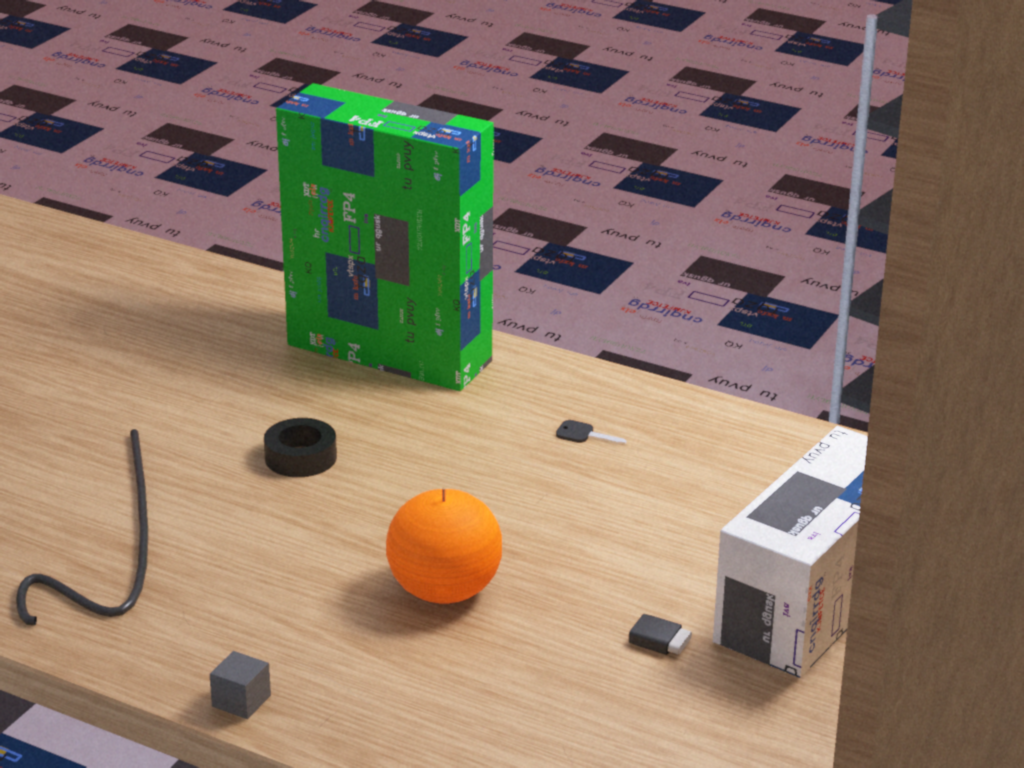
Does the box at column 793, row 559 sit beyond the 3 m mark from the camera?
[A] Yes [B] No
B
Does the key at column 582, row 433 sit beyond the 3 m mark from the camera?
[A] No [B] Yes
A
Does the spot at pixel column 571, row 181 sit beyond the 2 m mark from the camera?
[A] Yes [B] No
A
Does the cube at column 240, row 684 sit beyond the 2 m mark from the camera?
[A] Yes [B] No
B
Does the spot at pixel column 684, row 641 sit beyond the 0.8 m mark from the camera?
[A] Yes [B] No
A
